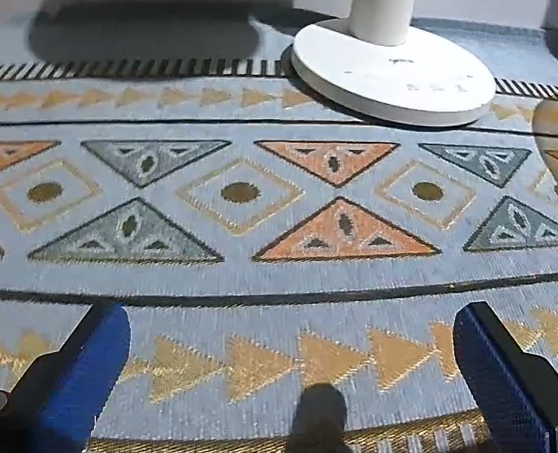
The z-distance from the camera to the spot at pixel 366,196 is 23 cm.
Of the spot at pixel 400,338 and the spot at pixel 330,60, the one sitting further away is the spot at pixel 330,60.
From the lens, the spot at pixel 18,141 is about 24 cm away.
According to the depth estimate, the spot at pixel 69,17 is 36 cm from the camera.
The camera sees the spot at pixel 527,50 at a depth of 41 cm.
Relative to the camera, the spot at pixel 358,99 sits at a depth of 28 cm.
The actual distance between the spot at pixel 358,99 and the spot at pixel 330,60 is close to 5 cm.
